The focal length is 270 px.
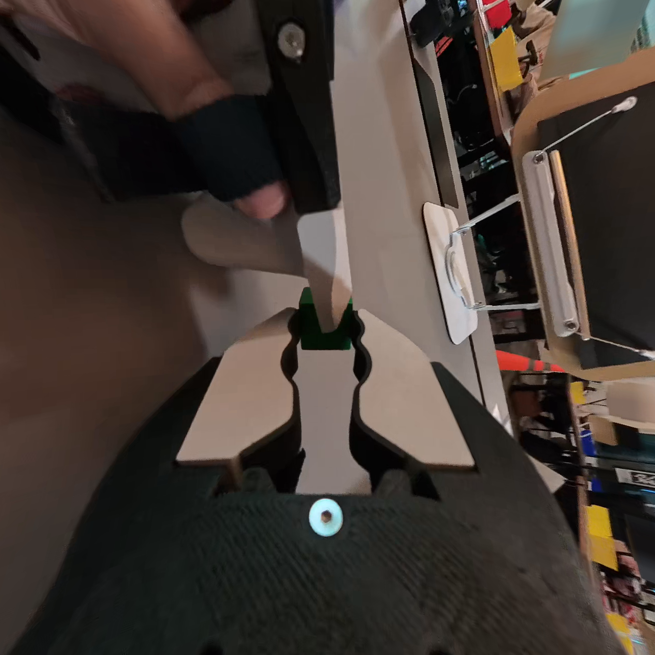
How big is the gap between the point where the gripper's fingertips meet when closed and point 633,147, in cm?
39.4

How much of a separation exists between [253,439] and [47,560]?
102 millimetres

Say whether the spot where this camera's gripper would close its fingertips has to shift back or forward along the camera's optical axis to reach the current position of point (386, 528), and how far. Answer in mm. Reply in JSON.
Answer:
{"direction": "back", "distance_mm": 97}

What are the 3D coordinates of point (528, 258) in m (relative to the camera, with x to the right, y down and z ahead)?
(1.135, -0.389, 1.548)

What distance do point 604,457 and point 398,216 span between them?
16.558 feet

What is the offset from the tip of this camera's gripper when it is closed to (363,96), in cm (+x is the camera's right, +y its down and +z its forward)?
(4.3, -26.4, 17.6)

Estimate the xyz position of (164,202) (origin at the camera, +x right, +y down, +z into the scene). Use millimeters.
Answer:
(-85, -65, 144)

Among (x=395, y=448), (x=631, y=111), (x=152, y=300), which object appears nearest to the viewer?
(x=395, y=448)

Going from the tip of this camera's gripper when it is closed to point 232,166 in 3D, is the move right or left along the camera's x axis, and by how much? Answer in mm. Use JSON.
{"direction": "left", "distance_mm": 27}

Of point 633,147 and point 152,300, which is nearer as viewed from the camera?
point 152,300

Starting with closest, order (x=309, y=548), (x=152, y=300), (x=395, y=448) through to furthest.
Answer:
(x=309, y=548)
(x=395, y=448)
(x=152, y=300)

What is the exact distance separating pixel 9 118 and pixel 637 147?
49.2 centimetres

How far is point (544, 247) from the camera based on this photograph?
31.7 cm

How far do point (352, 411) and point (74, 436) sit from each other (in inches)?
4.38

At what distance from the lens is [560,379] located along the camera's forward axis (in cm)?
386.8

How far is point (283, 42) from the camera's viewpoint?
63 mm

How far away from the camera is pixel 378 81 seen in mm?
359

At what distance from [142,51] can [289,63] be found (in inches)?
1.46

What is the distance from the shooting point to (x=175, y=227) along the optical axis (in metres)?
0.146

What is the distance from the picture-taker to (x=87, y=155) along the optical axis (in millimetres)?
76

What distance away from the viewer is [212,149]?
7.5 cm

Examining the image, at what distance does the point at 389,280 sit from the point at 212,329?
0.213 metres

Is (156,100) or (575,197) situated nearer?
(156,100)

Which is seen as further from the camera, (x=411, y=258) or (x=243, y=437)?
(x=411, y=258)

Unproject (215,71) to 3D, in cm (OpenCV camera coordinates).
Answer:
(-3.0, -6.9, 7.4)

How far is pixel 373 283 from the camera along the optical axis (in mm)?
284

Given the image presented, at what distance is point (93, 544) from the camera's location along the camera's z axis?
49 mm
